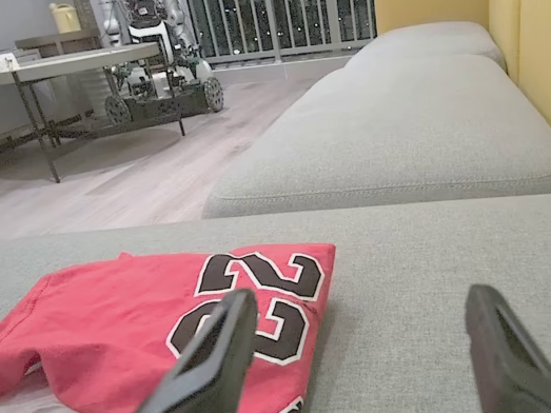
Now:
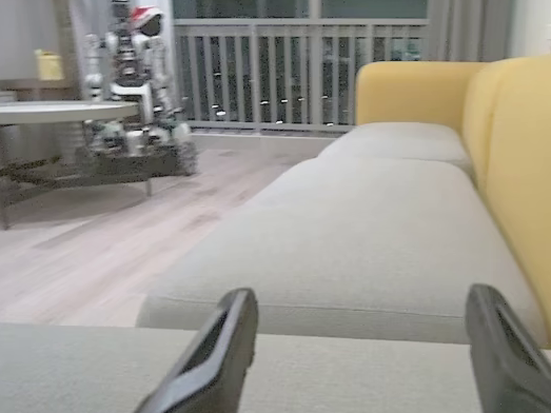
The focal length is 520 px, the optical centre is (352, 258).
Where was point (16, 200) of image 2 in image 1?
[60, 155]
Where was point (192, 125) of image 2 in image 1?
[212, 62]
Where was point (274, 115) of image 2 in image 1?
[293, 39]
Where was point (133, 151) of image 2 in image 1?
[160, 93]
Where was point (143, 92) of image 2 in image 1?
[161, 31]
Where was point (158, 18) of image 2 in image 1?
out of view
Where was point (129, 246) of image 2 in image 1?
[173, 182]
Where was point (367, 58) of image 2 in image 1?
out of view
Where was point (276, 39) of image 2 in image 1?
out of view
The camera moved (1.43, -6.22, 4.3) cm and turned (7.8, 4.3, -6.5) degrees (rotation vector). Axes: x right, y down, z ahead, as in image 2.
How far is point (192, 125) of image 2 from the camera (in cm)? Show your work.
In image 1: (212, 62)
Lens distortion: small
Without the rotation = (212, 62) rotated by (-7.8, -4.3, 6.5) degrees = (195, 120)
Shift in y = 120 − 125 = -5 px, too small to triangulate
Depth by eye ≈ 435.9 cm
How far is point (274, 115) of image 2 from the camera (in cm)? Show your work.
In image 1: (293, 39)
Lens distortion: small
Without the rotation = (293, 39) rotated by (-7.8, -4.3, 6.5) degrees = (277, 109)
Shift in y = 109 − 115 = -6 px, too small to triangulate
Depth by eye ≈ 421.1 cm
